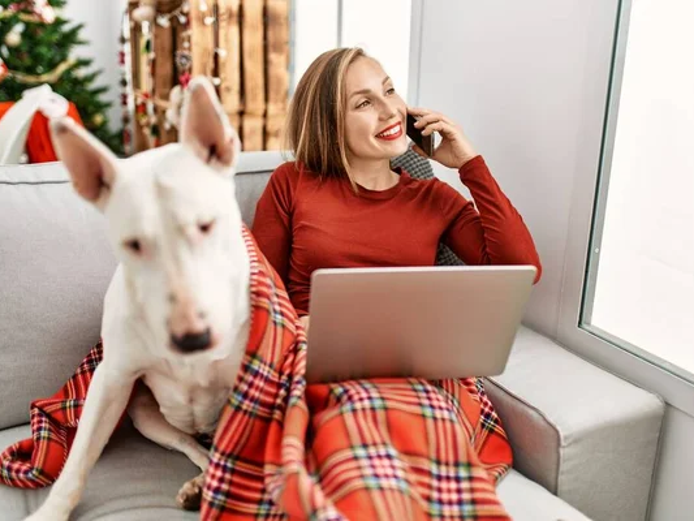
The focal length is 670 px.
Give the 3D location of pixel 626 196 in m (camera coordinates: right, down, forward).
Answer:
(0.61, -0.14, 1.45)

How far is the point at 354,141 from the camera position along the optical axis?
1.51 meters

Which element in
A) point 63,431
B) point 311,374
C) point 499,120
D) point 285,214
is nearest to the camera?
point 311,374

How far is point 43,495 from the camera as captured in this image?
46.6 inches

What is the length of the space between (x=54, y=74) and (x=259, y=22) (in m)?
1.45

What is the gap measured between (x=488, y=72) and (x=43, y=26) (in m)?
3.35

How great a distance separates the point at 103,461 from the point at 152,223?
26.3 inches

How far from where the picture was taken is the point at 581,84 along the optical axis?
59.3 inches

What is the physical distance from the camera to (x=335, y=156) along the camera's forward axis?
155cm

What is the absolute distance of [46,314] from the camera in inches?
52.7

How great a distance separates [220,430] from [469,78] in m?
1.28

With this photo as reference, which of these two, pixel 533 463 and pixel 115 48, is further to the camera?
pixel 115 48

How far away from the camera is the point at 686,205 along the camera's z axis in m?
1.31

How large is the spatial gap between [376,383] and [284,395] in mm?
149

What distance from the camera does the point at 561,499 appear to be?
1244mm

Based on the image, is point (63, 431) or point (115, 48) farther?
point (115, 48)

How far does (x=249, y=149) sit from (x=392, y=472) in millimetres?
3148

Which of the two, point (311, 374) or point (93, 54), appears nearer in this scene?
point (311, 374)

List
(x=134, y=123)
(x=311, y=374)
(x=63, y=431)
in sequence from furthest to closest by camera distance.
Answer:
(x=134, y=123)
(x=63, y=431)
(x=311, y=374)

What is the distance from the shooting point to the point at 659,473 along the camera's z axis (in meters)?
1.43

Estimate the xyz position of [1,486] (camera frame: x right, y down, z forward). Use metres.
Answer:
(-0.62, 0.40, 1.20)

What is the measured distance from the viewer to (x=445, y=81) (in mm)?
2003

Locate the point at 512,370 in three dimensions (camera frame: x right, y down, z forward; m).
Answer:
(0.36, 0.24, 1.43)
